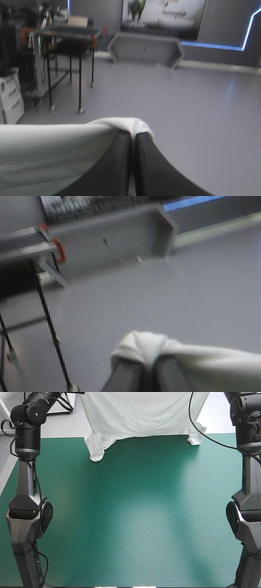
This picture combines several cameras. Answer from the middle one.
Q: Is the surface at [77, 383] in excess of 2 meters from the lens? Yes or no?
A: Yes.
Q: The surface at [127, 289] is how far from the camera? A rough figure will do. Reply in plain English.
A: The depth is 4.3 meters.
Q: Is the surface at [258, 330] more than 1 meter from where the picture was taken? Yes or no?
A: Yes.
